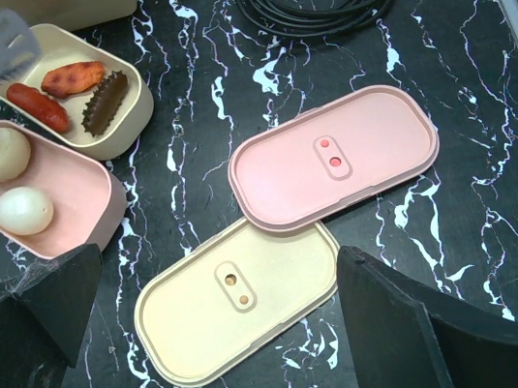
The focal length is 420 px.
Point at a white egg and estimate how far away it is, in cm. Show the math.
Location: (23, 207)
Edge pixels: (24, 187), (24, 235)
Apparent size = 235 - 187 = 48 px
Real size ≈ 4.6 cm
Distance = focal length × real size / apparent size = 420 × 4.6 / 48 = 40.2 cm
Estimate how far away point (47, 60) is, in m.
0.496
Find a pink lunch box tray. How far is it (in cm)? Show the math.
Location: (357, 144)
Edge pixels: (238, 199), (425, 115)
Apparent size = √((425 - 238)² + (199 - 115)²) = 205 px
Real size ≈ 18.6 cm
Distance = focal length × real size / apparent size = 420 × 18.6 / 205 = 38.1 cm
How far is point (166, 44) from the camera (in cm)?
47.8
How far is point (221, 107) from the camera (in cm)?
43.5
